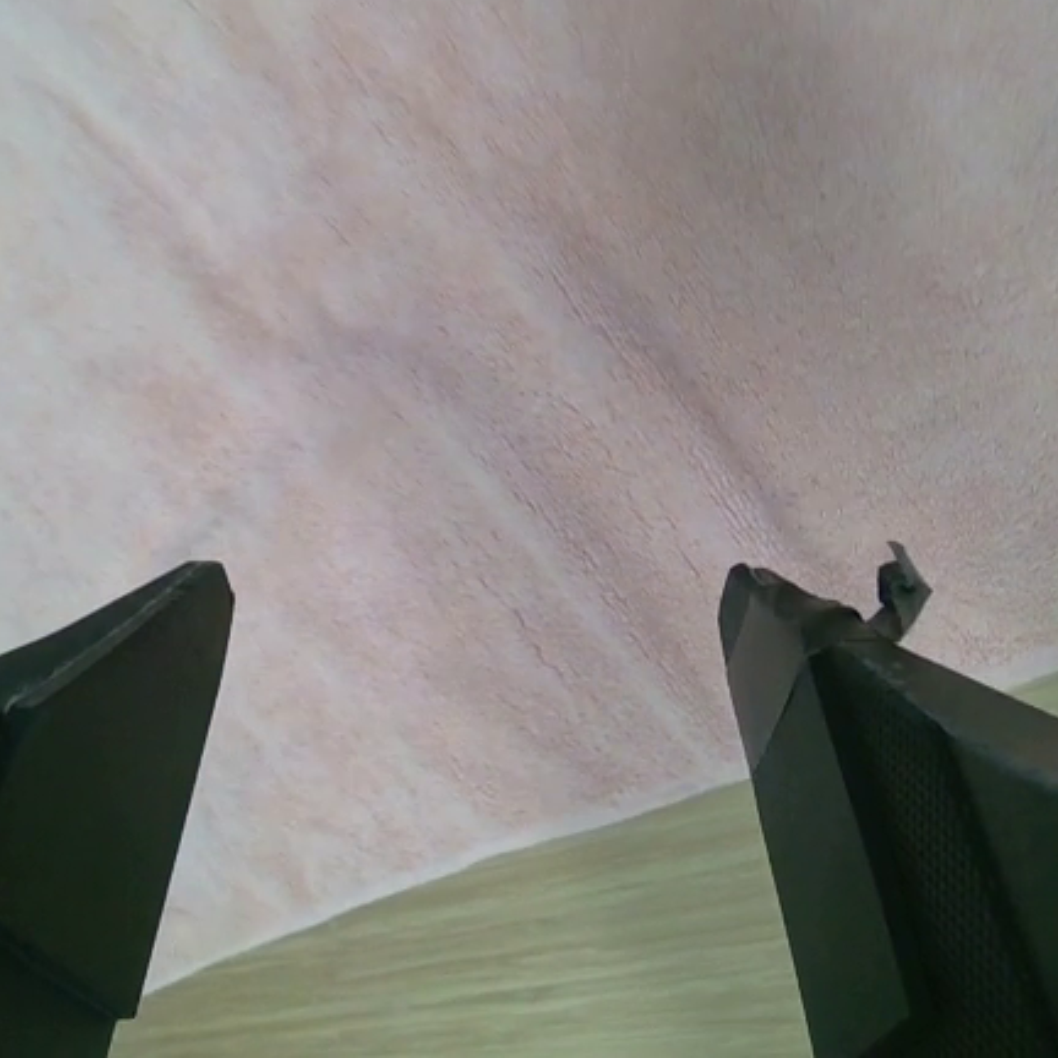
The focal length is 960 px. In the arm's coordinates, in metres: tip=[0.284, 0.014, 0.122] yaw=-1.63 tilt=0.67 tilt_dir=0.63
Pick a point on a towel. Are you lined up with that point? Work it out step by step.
Towel: pixel (476, 263)
Where the gripper would land if lowered straight down: (685, 388)
Offset right in the picture ≈ -0.061 m
Offset up in the picture ≈ 0.027 m
Picture right, in the arm's axes = (cos(yaw), sin(yaw)) = (cos(-1.63), sin(-1.63)) = (-0.059, -0.998)
Picture up, in the arm's axes = (-sin(yaw), cos(yaw)) = (0.998, -0.059)
Move = offset right * picture right + offset up * picture up = -0.061 * (-0.059, -0.998) + 0.027 * (0.998, -0.059) = (0.031, 0.059) m
New position = tip + move = (0.284, 0.014) + (0.031, 0.059) = (0.315, 0.073) m
Distance to move = sqrt(0.031^2 + 0.059^2) = 0.067 m
Lined up (within 0.02 m)? 0.067 >= 0.02, so no
